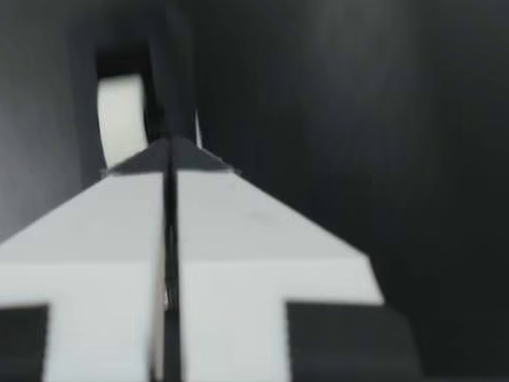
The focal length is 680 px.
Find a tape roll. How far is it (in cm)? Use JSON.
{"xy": [121, 92], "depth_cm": 30.8}
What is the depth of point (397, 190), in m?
0.336
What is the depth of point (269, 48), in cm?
37.0
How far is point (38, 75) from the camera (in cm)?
38.5
